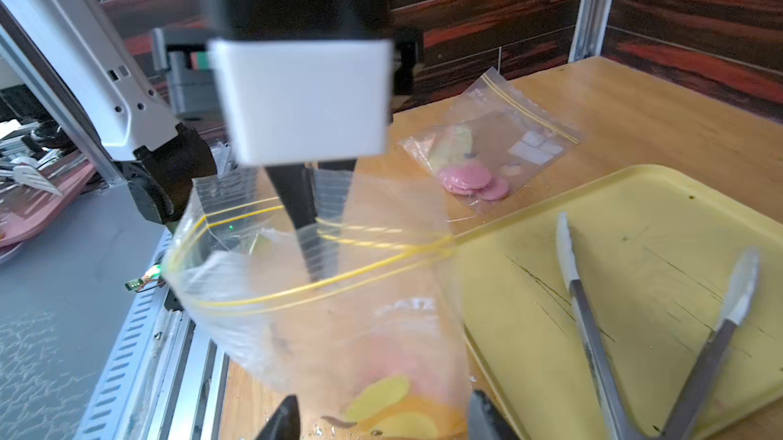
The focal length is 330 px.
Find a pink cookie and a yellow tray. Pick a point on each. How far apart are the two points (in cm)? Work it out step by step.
Pink cookie: at (495, 191), depth ≈ 41.5 cm
Yellow tray: at (660, 233), depth ≈ 32.5 cm
Gap in the image plane ≈ 14.0 cm
Depth gap = 41.5 − 32.5 = 9.0 cm
Straight-line distance = √(gap in the image plane² + depth gap²) = √(14.0² + 9.0²) = 16.6 cm
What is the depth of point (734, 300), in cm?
25.6
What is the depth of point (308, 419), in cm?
26.3
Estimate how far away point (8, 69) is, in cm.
57.2
